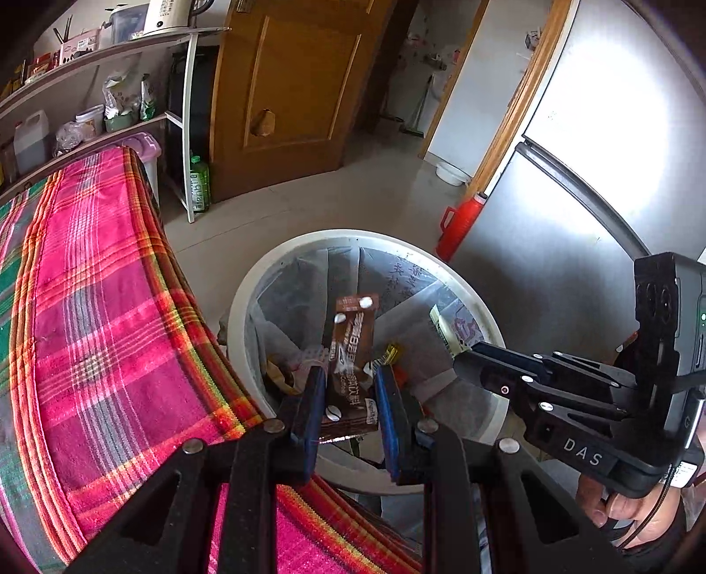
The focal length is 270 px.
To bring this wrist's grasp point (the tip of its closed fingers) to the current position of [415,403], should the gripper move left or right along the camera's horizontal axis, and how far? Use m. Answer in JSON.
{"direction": "right", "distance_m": 0.024}

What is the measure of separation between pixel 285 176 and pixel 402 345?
45.82 inches

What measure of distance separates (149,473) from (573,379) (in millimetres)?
232

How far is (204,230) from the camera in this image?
0.893m

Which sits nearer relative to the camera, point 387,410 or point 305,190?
point 387,410

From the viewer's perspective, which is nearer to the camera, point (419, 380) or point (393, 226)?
point (419, 380)

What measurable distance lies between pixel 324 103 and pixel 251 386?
4.321ft

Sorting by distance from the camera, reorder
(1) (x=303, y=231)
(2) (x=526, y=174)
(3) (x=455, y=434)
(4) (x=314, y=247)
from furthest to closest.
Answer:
(1) (x=303, y=231) > (2) (x=526, y=174) > (4) (x=314, y=247) > (3) (x=455, y=434)

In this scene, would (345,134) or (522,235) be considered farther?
(345,134)

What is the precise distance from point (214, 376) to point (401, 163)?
2217 millimetres

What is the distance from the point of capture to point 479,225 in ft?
1.835

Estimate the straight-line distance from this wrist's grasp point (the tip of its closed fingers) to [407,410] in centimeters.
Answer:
4.7

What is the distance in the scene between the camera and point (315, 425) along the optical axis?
0.283ft

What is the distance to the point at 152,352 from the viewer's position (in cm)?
10.7

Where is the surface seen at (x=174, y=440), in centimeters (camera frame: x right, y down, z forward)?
(-7.3, 5.7, 8.5)

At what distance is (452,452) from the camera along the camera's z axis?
0.213 ft

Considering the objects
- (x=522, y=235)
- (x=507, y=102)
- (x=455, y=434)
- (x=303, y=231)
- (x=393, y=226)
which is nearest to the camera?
(x=455, y=434)

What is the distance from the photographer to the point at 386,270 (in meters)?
0.304

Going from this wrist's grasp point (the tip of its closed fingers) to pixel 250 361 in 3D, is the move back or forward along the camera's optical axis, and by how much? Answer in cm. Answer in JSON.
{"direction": "forward", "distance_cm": 4.2}

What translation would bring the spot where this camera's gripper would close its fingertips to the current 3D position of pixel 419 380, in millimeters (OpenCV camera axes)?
(88, 61, 190)

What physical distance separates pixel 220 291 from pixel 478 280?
0.721m

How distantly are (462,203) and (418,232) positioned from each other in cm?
32.7

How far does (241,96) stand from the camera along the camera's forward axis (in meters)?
0.720

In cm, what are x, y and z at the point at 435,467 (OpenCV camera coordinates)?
(2.3, 4.4, 6.1)

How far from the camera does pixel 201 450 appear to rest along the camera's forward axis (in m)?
0.064

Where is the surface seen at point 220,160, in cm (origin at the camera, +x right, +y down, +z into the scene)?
(-50.4, -55.9, 87.3)

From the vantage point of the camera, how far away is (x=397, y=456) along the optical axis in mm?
69
